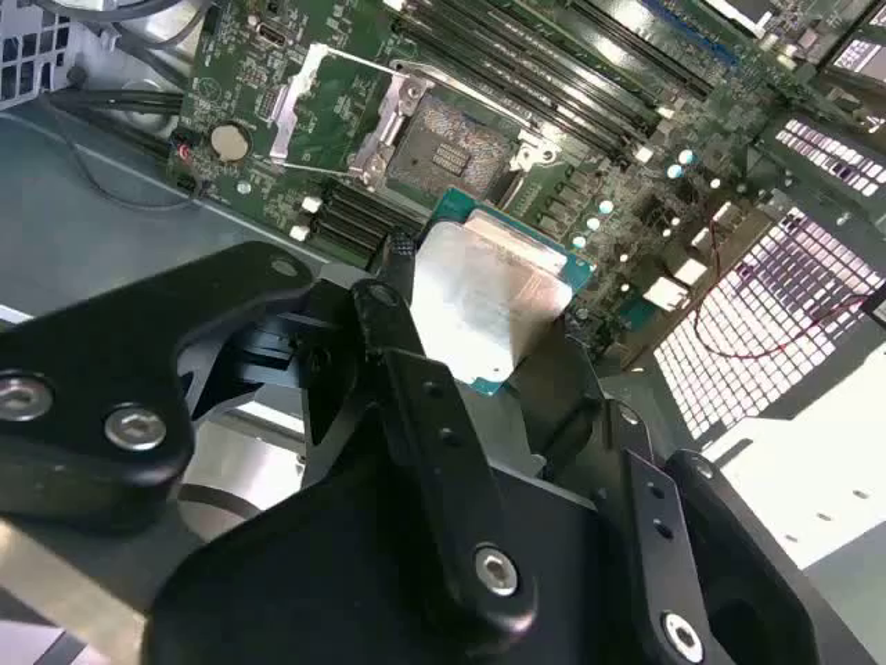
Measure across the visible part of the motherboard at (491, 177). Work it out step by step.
Actual size ≈ 33.9 cm
Endpoints: (179, 177), (785, 177)
Size in pixels = 785 − 179 = 606 px
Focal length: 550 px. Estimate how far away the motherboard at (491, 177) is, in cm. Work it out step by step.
Distance = focal length × actual size / size in pixels = 550 × 33.9 / 606 = 30.8 cm
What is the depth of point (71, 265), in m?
0.24
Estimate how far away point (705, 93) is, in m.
0.28
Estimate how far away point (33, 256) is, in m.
0.23
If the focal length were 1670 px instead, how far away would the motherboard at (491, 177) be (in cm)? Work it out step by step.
Distance = focal length × actual size / size in pixels = 1670 × 33.9 / 606 = 93.4 cm
